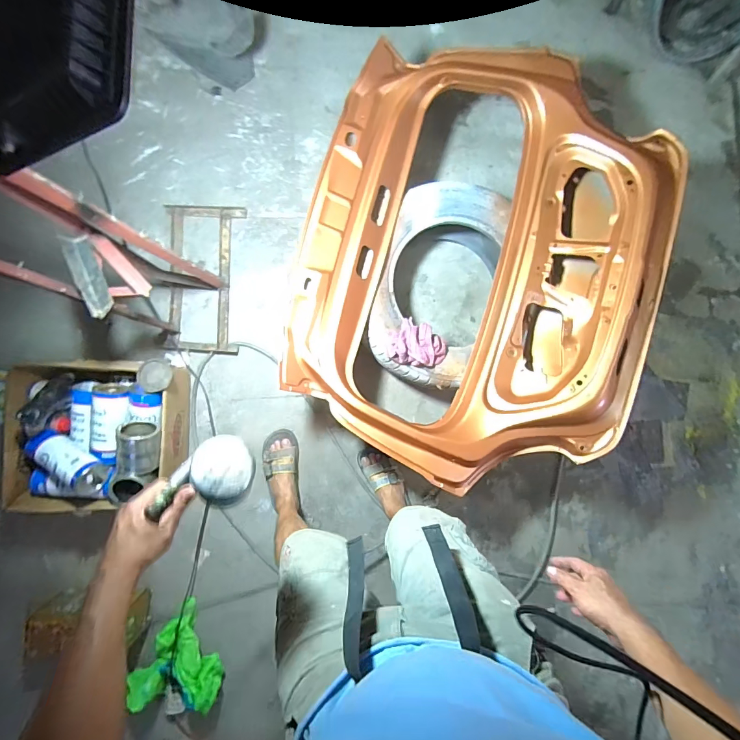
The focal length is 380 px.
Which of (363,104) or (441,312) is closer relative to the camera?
(363,104)

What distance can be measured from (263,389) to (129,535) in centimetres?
77.4

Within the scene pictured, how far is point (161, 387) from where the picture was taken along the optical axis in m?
1.01

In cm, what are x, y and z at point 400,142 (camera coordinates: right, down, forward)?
(8.3, -62.7, 105.4)

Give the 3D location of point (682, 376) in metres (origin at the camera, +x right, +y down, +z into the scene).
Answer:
(1.137, 0.025, 1.390)

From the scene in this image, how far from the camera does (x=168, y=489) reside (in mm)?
515

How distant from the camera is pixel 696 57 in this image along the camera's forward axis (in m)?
1.43

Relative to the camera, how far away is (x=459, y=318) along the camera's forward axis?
1318 mm

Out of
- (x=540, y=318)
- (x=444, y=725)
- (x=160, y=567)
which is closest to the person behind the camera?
(x=444, y=725)

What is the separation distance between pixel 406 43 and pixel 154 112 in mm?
855

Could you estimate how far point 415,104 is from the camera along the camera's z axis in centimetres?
104.7

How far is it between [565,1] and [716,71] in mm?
634

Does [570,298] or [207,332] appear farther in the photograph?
[207,332]

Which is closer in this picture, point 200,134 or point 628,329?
point 628,329

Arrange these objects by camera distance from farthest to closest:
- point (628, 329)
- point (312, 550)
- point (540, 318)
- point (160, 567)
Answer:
point (160, 567) → point (540, 318) → point (628, 329) → point (312, 550)

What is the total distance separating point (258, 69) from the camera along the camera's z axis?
1265 millimetres

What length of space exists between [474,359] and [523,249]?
338 mm

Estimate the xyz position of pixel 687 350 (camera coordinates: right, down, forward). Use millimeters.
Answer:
(1139, -69, 1370)

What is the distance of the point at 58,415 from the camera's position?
1029 millimetres

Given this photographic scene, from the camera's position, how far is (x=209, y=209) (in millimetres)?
1244

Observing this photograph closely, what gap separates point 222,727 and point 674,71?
2742mm

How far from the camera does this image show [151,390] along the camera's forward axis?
1.01m

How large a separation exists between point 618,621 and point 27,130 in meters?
0.84
